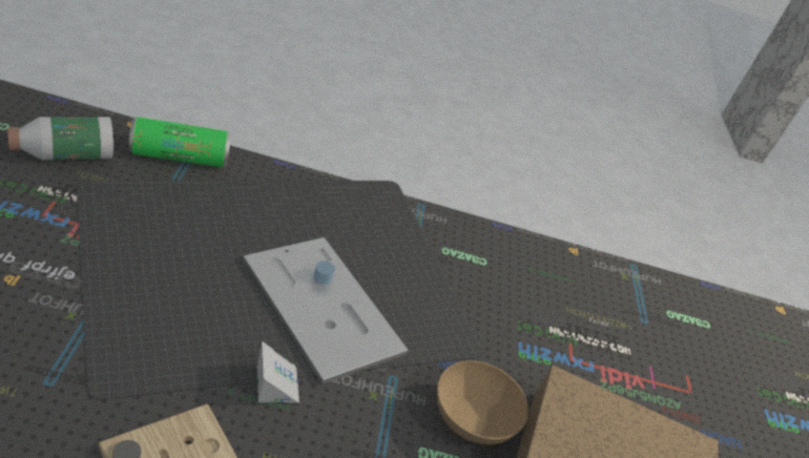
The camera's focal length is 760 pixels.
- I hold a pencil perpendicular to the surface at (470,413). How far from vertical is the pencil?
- About 0 deg
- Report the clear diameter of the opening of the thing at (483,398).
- About 10 centimetres
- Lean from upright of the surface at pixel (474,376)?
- About 33 deg
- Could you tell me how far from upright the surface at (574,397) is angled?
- About 90 deg
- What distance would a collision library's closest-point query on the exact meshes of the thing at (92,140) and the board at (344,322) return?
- About 24 centimetres
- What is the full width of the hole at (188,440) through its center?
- About 1 centimetre
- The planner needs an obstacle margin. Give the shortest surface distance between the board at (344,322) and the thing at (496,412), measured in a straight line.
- About 6 centimetres
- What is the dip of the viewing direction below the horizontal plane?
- About 38 deg
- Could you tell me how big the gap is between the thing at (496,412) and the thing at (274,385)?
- About 15 centimetres
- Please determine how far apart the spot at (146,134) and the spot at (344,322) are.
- About 39 centimetres
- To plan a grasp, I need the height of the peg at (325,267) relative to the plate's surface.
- About 2 centimetres
